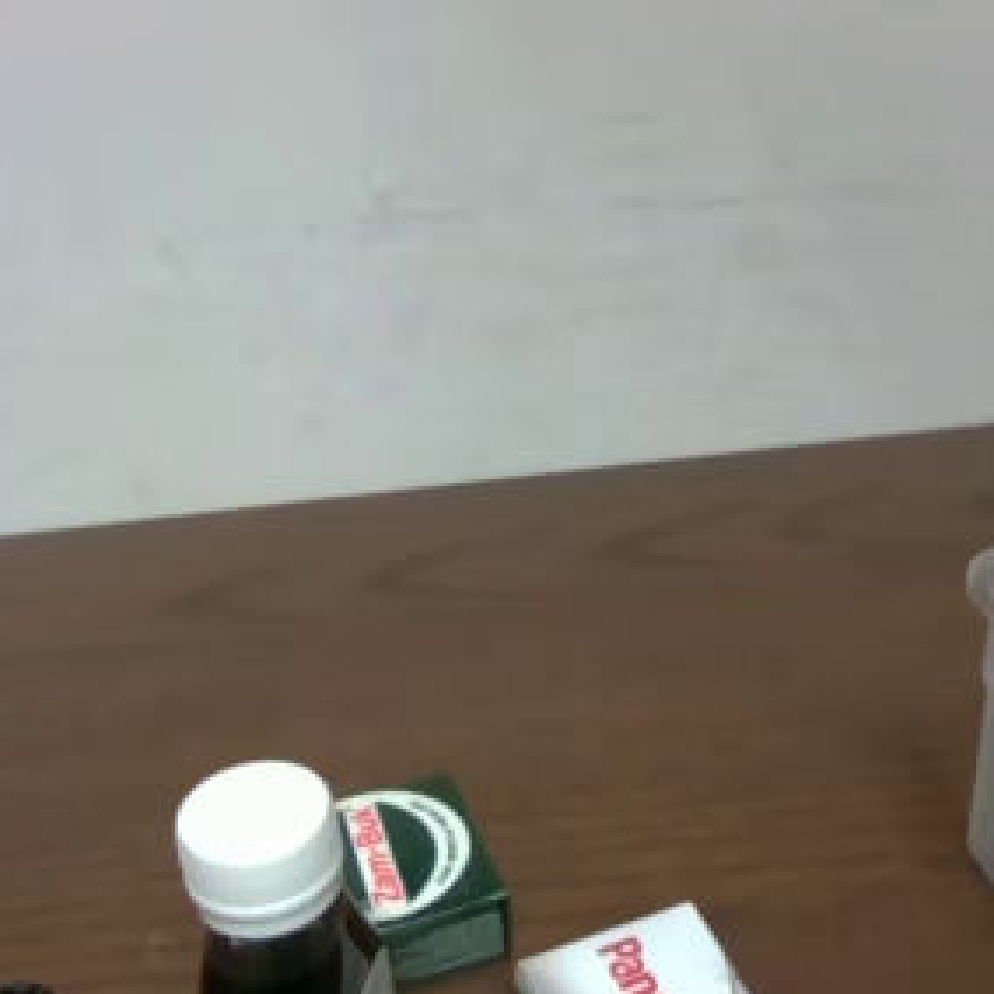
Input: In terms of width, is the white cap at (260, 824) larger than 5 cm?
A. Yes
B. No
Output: B. No
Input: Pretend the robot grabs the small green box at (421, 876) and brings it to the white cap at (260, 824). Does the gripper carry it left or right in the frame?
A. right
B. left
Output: B. left
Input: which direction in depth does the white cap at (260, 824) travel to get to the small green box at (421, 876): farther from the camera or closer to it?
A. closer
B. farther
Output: B. farther
